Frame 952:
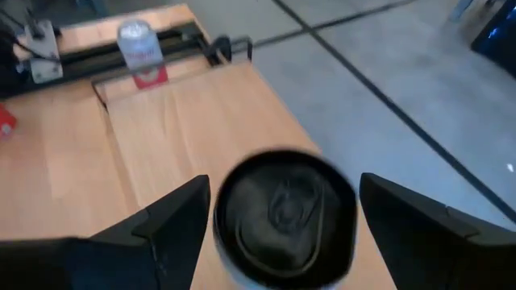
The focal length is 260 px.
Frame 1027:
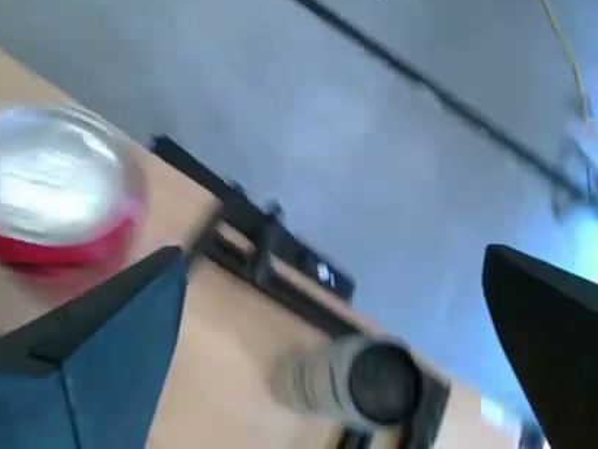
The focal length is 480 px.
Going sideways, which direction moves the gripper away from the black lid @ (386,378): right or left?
left
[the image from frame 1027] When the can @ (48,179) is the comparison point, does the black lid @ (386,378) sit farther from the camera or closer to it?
farther
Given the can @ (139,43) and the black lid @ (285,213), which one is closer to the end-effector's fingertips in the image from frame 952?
the black lid
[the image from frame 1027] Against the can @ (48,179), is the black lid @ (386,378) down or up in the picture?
down
